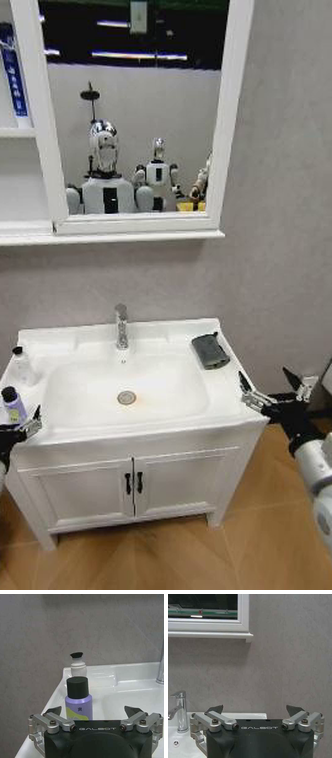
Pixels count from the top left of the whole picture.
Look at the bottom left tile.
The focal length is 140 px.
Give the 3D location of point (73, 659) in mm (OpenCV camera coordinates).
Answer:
(-20, -40, 335)

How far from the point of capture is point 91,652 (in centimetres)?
55.3

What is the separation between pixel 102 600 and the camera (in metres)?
0.50

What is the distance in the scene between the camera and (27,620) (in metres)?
0.53

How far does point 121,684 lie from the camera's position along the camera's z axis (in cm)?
52.3

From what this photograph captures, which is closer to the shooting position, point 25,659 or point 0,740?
point 25,659

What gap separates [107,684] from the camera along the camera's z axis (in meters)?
0.51

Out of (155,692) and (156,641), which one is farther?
(156,641)

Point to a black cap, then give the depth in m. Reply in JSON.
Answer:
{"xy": [77, 688], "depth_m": 0.192}

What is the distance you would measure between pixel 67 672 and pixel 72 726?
1.382 ft

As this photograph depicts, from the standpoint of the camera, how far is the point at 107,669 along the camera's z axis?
1.776 feet

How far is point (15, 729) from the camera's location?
0.66 meters

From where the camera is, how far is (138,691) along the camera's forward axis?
0.47 m

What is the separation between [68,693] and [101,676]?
1.129 ft

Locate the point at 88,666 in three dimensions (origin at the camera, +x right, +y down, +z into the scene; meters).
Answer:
(0.029, -0.041, 0.563)

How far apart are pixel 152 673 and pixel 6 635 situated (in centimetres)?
60.9

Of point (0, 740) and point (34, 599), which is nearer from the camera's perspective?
point (34, 599)

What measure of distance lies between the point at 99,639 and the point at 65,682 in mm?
219
